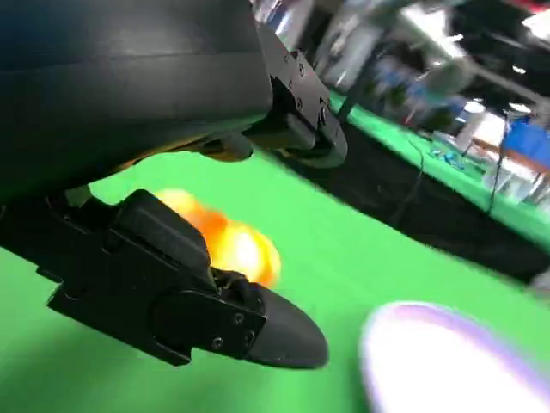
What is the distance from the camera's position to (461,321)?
282 millimetres

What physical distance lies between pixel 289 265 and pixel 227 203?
0.311ft

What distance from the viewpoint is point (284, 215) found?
1.254ft

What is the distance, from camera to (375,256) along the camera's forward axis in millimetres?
398

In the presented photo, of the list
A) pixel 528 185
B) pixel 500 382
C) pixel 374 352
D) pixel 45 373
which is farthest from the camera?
pixel 528 185

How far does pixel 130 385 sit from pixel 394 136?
0.834 meters

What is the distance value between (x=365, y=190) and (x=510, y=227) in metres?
0.344

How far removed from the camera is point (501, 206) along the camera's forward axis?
2.555 feet

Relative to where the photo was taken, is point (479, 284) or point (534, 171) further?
point (534, 171)

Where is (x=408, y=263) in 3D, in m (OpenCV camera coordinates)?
(0.162, 0.071, 0.426)

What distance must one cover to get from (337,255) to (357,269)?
2.6 centimetres

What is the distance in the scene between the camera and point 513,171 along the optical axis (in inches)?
31.52

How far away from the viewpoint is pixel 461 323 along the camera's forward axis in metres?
0.282

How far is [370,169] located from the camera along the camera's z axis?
2.692 feet

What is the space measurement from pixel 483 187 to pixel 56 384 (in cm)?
87.4

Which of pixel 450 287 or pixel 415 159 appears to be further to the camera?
pixel 415 159

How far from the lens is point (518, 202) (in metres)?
0.805

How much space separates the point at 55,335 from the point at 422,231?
0.821 meters

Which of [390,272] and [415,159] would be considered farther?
[415,159]

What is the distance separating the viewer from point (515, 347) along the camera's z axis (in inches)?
13.85

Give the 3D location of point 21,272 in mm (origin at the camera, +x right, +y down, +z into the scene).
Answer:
(-139, 35, 180)

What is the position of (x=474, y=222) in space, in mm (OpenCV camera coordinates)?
(466, 35, 802)

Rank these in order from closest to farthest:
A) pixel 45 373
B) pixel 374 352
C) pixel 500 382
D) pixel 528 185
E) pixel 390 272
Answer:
pixel 45 373 < pixel 374 352 < pixel 500 382 < pixel 390 272 < pixel 528 185
